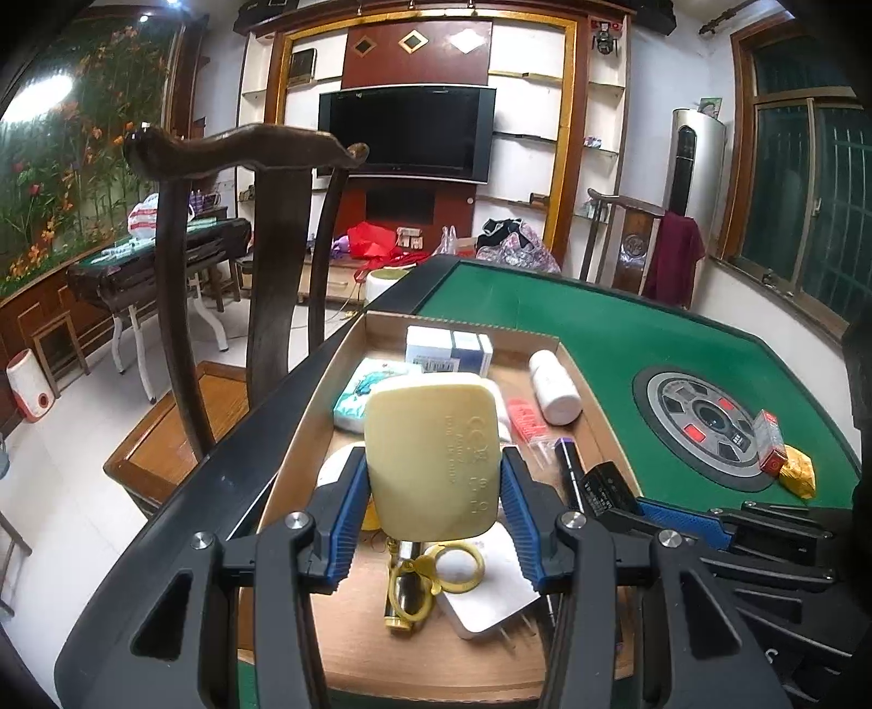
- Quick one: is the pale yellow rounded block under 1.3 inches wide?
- no
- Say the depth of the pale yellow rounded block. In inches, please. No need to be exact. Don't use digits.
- four inches
